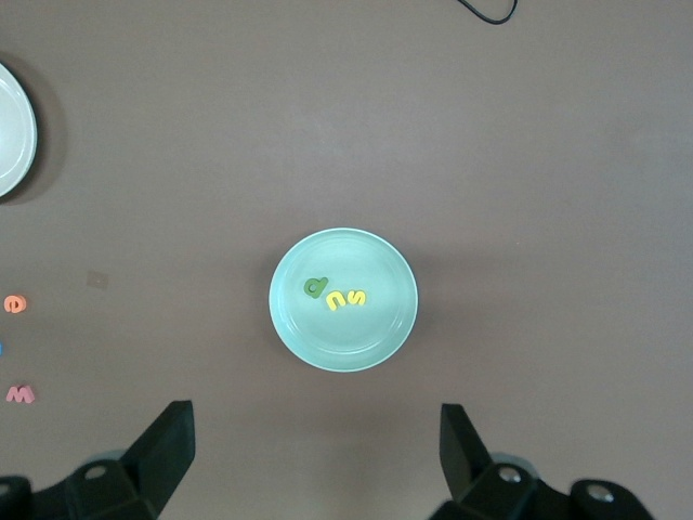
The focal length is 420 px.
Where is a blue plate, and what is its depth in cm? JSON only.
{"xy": [342, 287], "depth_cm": 57.9}
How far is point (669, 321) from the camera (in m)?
0.587
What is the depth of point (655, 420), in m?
0.609
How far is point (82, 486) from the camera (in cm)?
10.0
